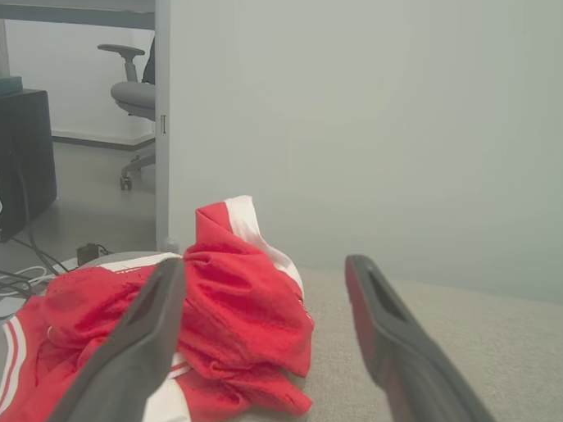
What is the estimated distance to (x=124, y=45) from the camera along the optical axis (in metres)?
2.51

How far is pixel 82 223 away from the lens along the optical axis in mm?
1599

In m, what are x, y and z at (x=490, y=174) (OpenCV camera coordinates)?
(0.375, -0.066, 0.735)

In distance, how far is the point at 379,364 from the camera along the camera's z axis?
3.12 inches

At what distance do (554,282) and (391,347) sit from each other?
2.876 ft

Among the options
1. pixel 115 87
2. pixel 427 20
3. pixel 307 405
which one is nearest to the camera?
pixel 307 405

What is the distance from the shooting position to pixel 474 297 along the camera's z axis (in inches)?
18.78

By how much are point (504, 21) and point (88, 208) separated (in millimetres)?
1654

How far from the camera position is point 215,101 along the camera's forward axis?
75.6 cm

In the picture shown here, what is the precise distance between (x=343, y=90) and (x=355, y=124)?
6.2 cm

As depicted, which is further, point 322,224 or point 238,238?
point 322,224

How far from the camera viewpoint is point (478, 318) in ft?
1.40

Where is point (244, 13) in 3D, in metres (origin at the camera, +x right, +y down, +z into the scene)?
(-0.063, -0.336, 0.707)

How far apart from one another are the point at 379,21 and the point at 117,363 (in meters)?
0.73

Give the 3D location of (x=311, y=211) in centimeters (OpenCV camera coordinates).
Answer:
(5.9, 0.2, 79.5)

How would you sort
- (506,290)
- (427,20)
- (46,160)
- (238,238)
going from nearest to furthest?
(238,238)
(427,20)
(506,290)
(46,160)

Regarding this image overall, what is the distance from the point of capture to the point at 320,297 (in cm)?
43.6

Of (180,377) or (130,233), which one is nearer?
(180,377)

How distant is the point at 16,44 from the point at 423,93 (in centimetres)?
308.7

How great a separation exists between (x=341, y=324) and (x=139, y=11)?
27.10 inches

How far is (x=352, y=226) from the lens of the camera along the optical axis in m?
0.79

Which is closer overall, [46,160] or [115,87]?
[46,160]

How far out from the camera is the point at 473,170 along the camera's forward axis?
737mm
